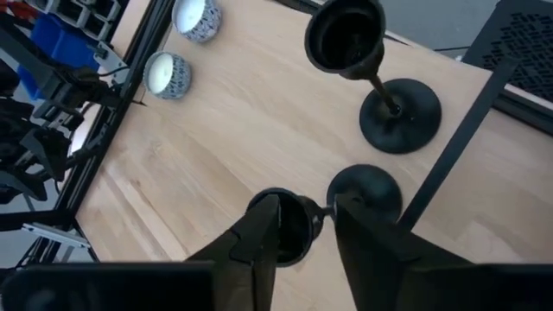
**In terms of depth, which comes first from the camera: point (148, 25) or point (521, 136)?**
point (521, 136)

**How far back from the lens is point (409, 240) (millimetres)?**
68

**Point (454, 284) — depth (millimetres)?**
43

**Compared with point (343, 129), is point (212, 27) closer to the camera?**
no

